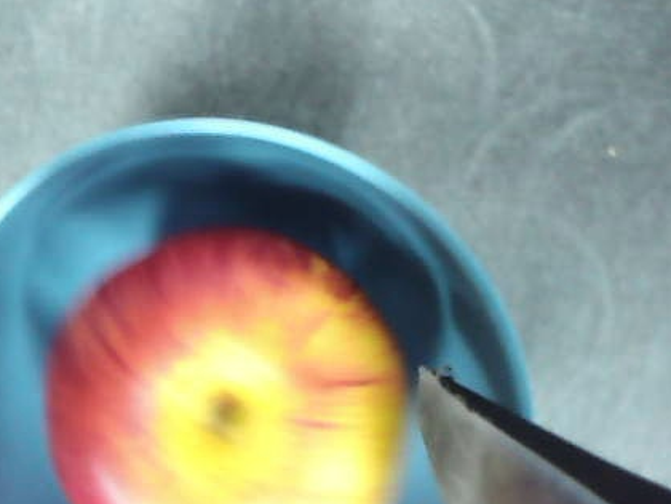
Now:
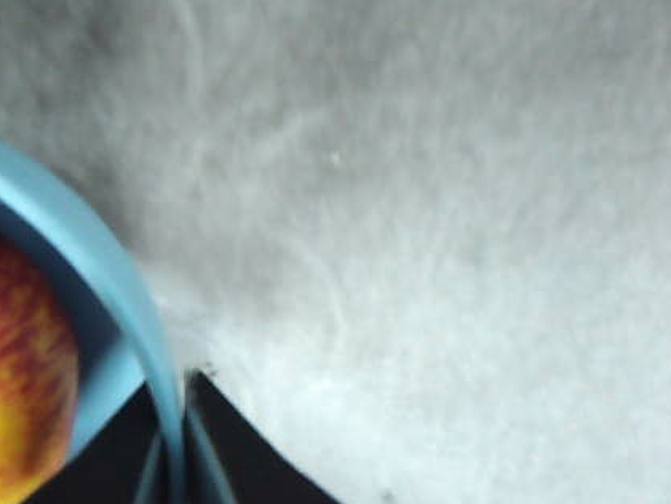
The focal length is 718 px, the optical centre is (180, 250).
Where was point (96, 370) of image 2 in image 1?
hidden
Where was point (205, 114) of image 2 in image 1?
[494, 113]
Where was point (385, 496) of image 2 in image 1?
hidden
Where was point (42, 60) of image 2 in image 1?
[356, 69]
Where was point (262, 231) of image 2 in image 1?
[538, 218]
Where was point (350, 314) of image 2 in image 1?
[619, 301]
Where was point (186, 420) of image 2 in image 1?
on the gripper
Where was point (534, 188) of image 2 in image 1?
out of view
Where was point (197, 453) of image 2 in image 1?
on the gripper
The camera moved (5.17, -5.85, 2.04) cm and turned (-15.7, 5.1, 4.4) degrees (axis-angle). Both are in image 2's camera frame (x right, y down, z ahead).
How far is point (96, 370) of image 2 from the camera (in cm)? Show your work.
Same point in image 1: hidden, so can't triangulate
Estimated depth ~ 15.3 cm
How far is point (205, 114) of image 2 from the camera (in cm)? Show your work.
Same point in image 1: (494, 113)
Lens distortion: small
With the camera's turn undone = (494, 113) rotated by (15.7, -5.1, -4.4) degrees = (427, -123)
Parallax in y = -123 - 114 = -237 px
Pixels from centre = -123 - 250 = -373 px
Depth = (focal length * move down - pixels from centre * move ahead) / parallax = (718 * (-5.85) - (-373) * 2.04) / (-237) = (-4200.3 - (-760.92)) / (-237) = -3439.38 / (-237) = 14.5 cm
